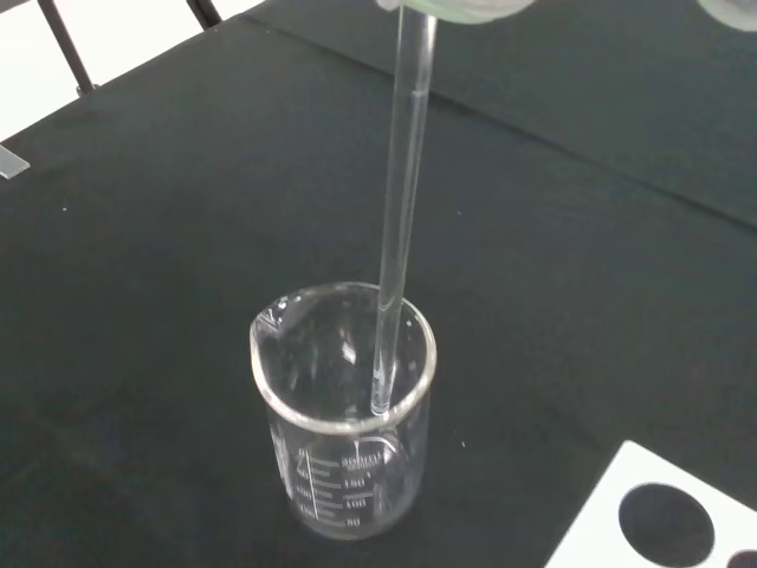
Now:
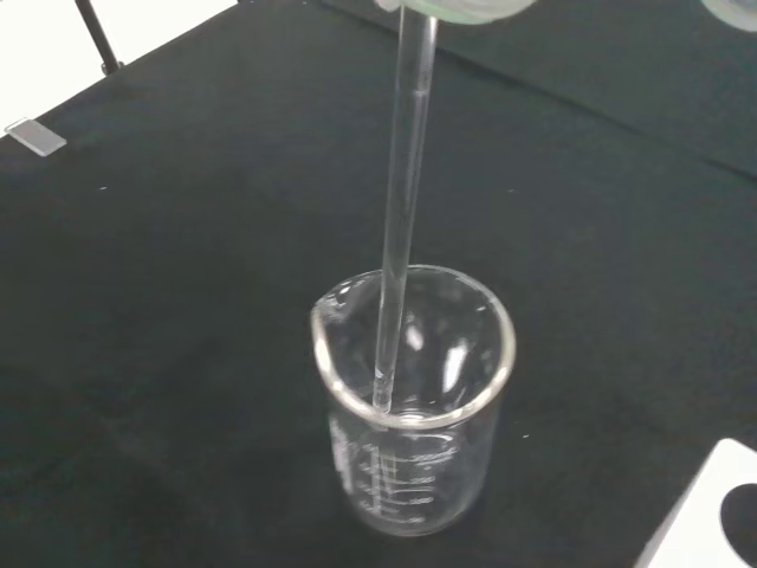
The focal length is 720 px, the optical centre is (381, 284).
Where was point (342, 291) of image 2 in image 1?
[279, 307]
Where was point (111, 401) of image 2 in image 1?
[66, 415]
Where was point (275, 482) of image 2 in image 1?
[221, 490]
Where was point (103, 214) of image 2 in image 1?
[64, 235]
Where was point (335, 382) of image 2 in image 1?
[271, 393]
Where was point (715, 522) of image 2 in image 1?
[614, 519]
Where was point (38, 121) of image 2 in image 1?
[3, 144]
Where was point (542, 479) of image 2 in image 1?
[475, 485]
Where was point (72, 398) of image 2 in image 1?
[28, 411]
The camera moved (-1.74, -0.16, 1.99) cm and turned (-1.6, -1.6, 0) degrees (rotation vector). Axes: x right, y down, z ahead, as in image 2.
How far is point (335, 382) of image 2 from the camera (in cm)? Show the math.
Match in image 1: (271, 393)
Lens distortion: small
With the camera's turn undone = (271, 393) rotated by (1.6, 1.6, 0) degrees = (292, 372)
Shift in x = 292 - 335 = -43 px
Pixels from centre = 292 - 381 = -89 px
Depth = (focal length * move right - pixels from centre * move ahead) / shift = (720 * (-1.74) - (-89) * 1.99) / (-43) = (-1252.8 - (-177.11)) / (-43) = -1075.69 / (-43) = 25.0 cm
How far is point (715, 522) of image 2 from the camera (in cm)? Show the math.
Match in image 1: (614, 519)
Lens distortion: small
With the camera's turn undone = (614, 519) rotated by (1.6, 1.6, 0) degrees = (634, 499)
Shift in x = 634 - 715 = -81 px
Pixels from centre = 634 - 381 = 253 px
Depth = (focal length * move right - pixels from centre * move ahead) / shift = (720 * (-1.74) - 253 * 1.99) / (-81) = (-1252.8 - 503.47) / (-81) = -1756.27 / (-81) = 21.7 cm
